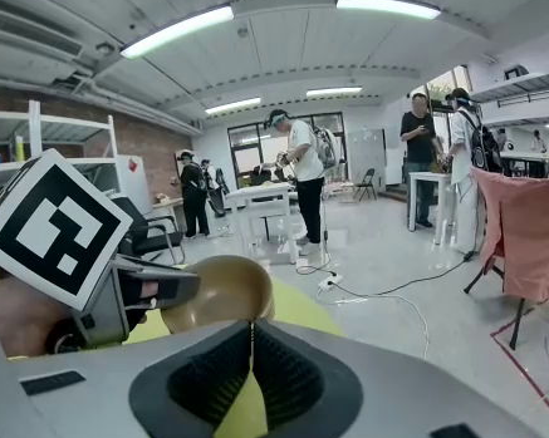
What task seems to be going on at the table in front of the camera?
Handling a bowl with grippers
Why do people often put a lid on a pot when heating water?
A lid keeps heat in, so the water boils faster.
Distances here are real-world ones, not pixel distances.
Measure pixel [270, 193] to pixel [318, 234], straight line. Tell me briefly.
distance from pixel [270, 193] to pixel [318, 234] is roughly 2.6 ft
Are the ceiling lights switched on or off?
The ceiling lights are switched on.
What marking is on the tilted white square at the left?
It has a black-and-white blocky square pattern, like a printed tracking marker.
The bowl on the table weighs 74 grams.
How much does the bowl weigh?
74 grams
